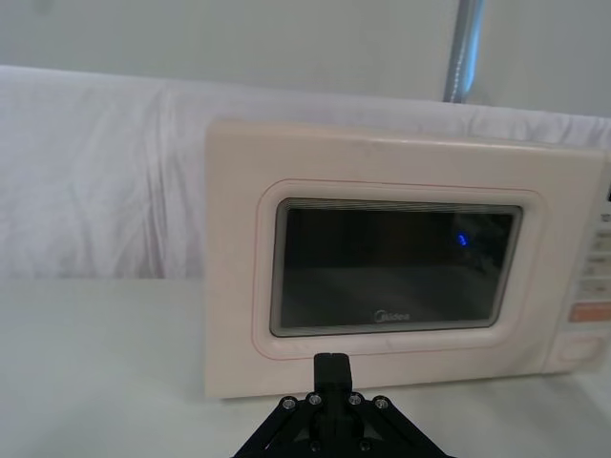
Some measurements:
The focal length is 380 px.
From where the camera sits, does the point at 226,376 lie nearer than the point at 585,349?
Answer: yes
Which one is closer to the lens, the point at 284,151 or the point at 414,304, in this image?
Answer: the point at 284,151
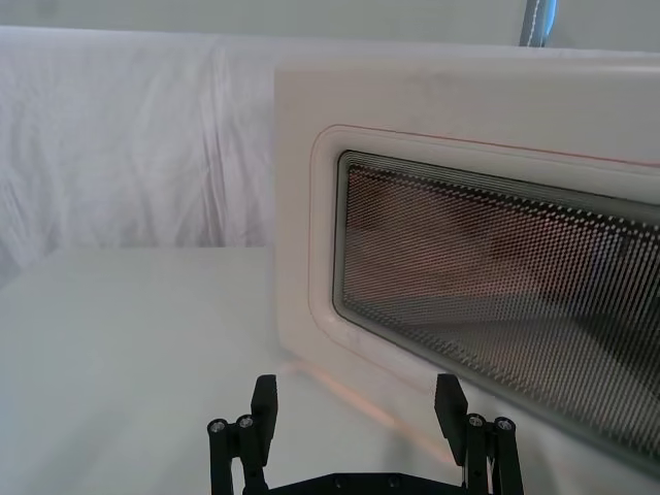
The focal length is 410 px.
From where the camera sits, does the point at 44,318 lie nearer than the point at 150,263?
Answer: yes
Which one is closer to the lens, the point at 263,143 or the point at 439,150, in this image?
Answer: the point at 439,150
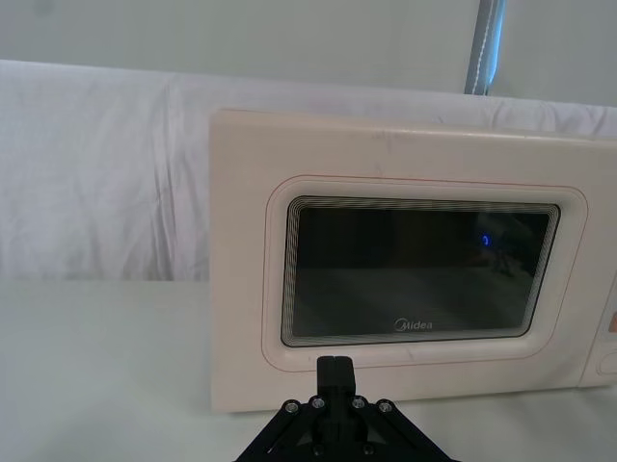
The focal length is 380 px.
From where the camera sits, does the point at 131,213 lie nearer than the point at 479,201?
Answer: no
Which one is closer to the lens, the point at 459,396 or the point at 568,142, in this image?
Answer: the point at 568,142
